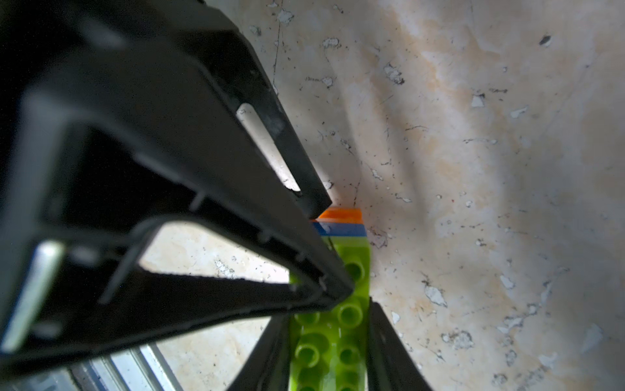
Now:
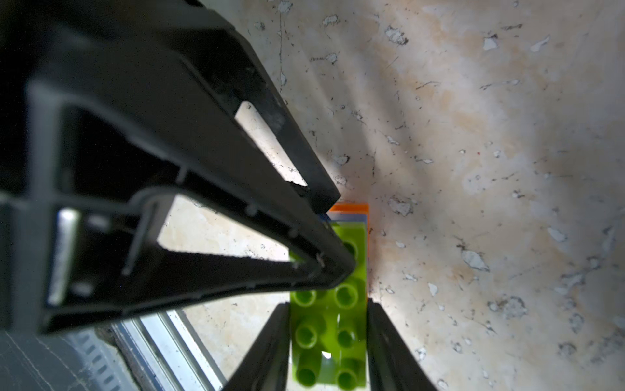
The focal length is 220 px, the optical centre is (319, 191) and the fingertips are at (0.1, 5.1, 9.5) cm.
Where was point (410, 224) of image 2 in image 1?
[383, 256]
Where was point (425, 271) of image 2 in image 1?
[390, 300]
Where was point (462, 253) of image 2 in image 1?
[426, 288]
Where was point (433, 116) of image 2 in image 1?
[418, 159]
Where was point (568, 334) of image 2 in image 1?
[502, 366]
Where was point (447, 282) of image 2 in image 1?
[409, 313]
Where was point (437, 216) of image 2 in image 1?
[408, 252]
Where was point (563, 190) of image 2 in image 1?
[518, 244]
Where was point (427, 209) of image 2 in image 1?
[400, 244]
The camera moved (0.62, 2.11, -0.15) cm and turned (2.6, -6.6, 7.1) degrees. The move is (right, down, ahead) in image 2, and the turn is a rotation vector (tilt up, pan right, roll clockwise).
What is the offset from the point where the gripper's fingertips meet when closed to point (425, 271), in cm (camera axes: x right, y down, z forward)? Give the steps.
In image 1: (390, 300)
Lens distortion: small
Without the rotation = (390, 300) rotated by (-2.6, 6.6, -7.1) degrees = (436, 307)
Disparity in y = 307 − 271 = 36 px
Pixels from centre = 307 − 191 = 116 px
Depth = (focal length × move down − pixels from centre × move ahead) / disparity = (220 × 2.11 − 116 × (-0.15)) / 36 = (464.2 − (-17.4)) / 36 = 481.6 / 36 = 13.4 cm
Right of the camera ≈ 6.4 cm
Down from the camera ≈ 4.5 cm
Offset = (right, down, depth) − fingertips = (6.4, 4.5, 13.4) − (0.1, 5.1, 9.5) = (6.3, -0.6, 3.9) cm
Would the fingertips close on that exact spot? no
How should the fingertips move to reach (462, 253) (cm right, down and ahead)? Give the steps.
In image 1: (426, 288)
Lens distortion: small, but non-square pixels can throw off triangulation
Depth by eye ≈ 13.8 cm
Right of the camera ≈ 8.9 cm
Down from the camera ≈ 3.6 cm
Offset = (right, down, depth) − fingertips = (8.9, 3.6, 13.8) − (0.1, 5.1, 9.5) = (8.8, -1.5, 4.3) cm
Would the fingertips close on that exact spot? no
